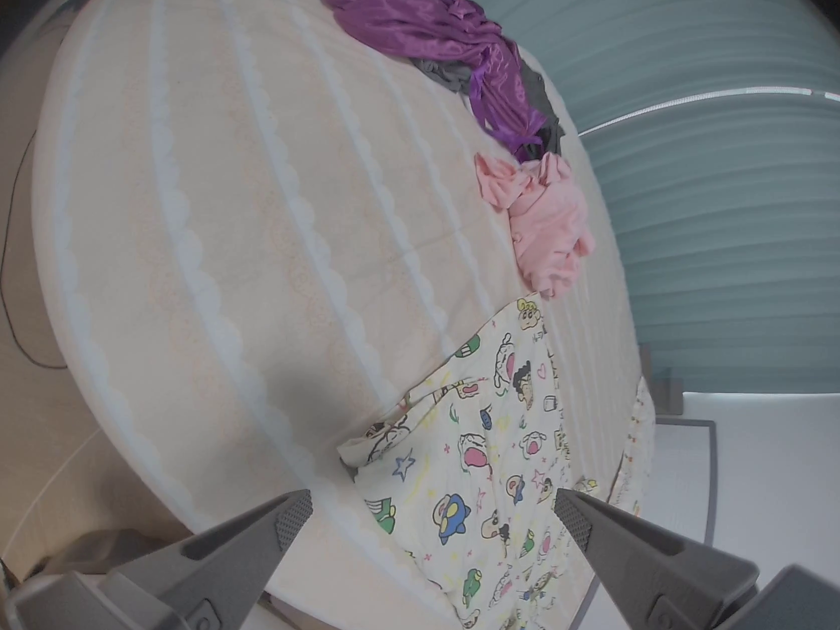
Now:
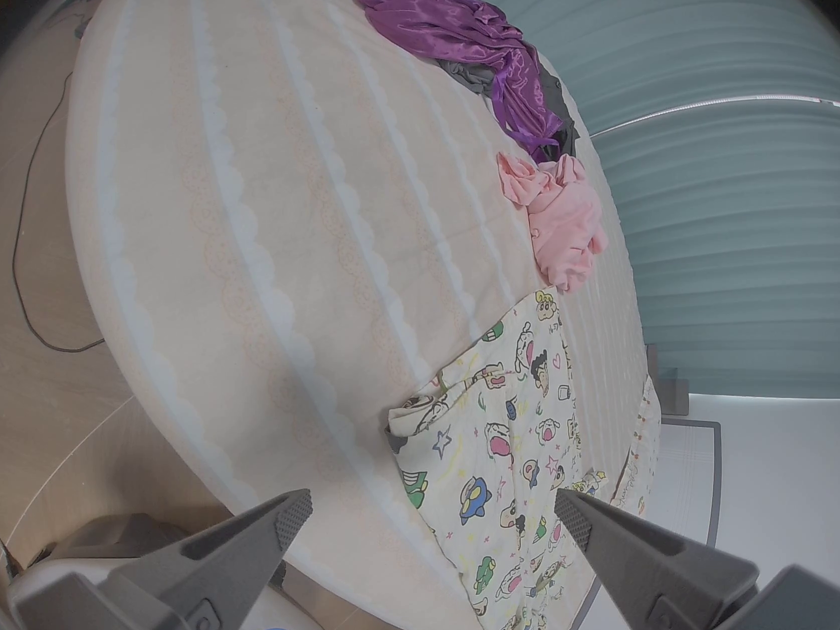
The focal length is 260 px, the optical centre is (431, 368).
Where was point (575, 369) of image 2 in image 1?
[562, 377]
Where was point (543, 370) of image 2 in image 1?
[526, 382]
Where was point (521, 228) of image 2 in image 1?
[501, 233]
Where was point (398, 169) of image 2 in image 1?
[360, 176]
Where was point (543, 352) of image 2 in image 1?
[526, 363]
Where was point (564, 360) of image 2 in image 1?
[550, 369]
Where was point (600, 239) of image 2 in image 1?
[586, 241]
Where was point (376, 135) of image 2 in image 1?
[336, 141]
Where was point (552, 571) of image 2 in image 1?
[542, 582]
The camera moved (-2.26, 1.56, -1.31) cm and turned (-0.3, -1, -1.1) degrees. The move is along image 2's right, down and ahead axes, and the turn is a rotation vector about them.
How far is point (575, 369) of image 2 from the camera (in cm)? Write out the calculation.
Same point in image 1: (562, 377)
Lens distortion: too large to triangulate
Depth ≈ 41.3 cm
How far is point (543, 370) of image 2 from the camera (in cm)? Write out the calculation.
Same point in image 1: (526, 382)
Lens distortion: small
Without the rotation = (526, 382) rotated by (0.3, 1, 1.1) degrees = (531, 383)
Disparity in y = 383 - 370 = 13 px
Pixels from centre = 383 - 368 = 15 px
Depth = (focal length * move down - pixels from centre * move ahead) / disparity = (260 * 1.56 - 15 * (-1.31)) / 13 = (405.6 - (-19.65)) / 13 = 425.25 / 13 = 32.7 cm
